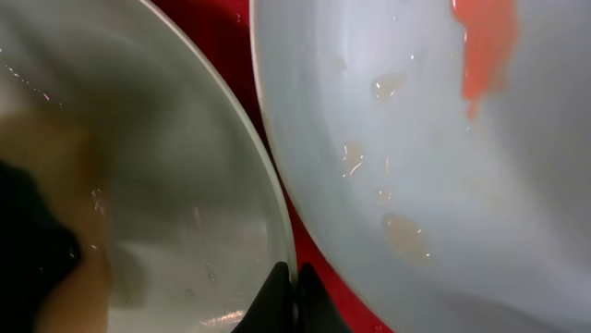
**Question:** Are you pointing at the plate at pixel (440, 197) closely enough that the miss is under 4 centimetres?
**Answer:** No.

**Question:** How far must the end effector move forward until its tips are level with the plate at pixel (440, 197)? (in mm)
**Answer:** Roughly 8 millimetres.

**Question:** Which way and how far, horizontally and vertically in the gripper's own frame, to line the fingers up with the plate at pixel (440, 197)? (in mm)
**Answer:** Right: 45 millimetres; up: 24 millimetres.

